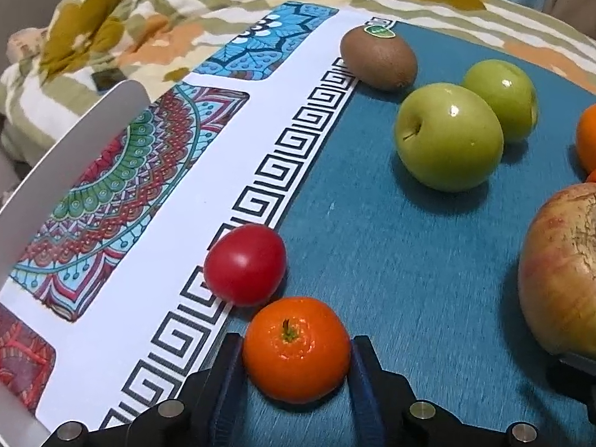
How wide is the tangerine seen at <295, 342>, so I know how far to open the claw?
3cm
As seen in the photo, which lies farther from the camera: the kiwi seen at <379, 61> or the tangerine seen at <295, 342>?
The kiwi
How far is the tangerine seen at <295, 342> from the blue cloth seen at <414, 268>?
7cm
